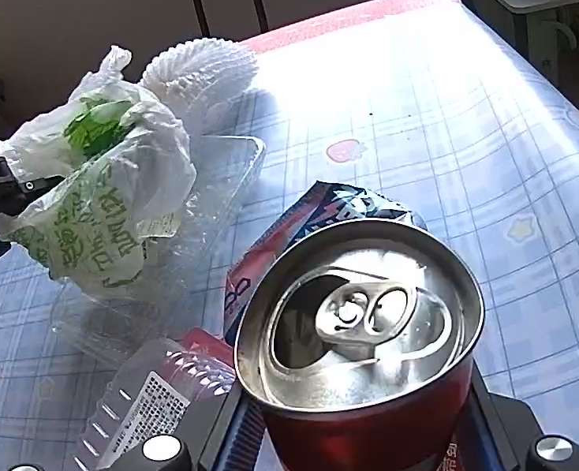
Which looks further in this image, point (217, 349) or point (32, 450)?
point (32, 450)

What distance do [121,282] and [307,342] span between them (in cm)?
22.1

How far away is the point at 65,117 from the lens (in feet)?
1.002

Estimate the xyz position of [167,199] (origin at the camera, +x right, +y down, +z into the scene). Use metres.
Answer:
(-0.074, -0.021, 0.287)

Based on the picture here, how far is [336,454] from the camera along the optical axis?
0.279 feet

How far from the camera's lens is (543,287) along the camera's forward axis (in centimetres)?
21.1

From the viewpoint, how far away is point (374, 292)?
0.327 ft

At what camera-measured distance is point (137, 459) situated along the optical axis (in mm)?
76

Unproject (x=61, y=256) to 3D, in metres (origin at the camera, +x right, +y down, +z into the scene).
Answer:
(-0.137, 0.012, 0.269)

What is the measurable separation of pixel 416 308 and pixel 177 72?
33.7cm

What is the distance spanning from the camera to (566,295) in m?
0.200

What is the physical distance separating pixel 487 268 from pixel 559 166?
0.230 feet

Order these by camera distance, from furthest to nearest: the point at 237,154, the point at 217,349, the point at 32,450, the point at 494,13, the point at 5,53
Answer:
1. the point at 5,53
2. the point at 494,13
3. the point at 237,154
4. the point at 32,450
5. the point at 217,349

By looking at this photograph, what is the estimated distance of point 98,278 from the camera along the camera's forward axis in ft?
0.925

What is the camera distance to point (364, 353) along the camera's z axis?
9.0 cm

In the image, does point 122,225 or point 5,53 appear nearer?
point 122,225

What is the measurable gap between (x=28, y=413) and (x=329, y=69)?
383 millimetres

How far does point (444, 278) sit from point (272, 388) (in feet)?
0.137

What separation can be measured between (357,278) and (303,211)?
181mm

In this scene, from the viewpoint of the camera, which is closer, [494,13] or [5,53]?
[494,13]

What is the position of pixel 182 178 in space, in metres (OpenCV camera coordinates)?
(-0.066, -0.034, 0.293)

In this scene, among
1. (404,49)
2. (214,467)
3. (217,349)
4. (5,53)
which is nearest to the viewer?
(214,467)

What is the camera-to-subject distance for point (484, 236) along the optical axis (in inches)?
9.93
